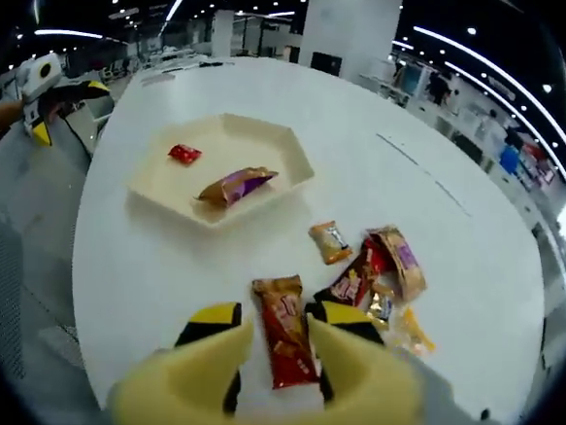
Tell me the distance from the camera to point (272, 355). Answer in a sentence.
That's 108 millimetres.
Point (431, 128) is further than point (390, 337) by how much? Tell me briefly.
By about 559 millimetres.
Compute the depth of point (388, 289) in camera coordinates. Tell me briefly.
About 153 millimetres from the camera.
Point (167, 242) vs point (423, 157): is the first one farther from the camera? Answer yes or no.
no
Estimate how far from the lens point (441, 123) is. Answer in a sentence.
I'd estimate 1624 millimetres.
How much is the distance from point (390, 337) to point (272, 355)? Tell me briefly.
Somewhere around 94 millimetres.
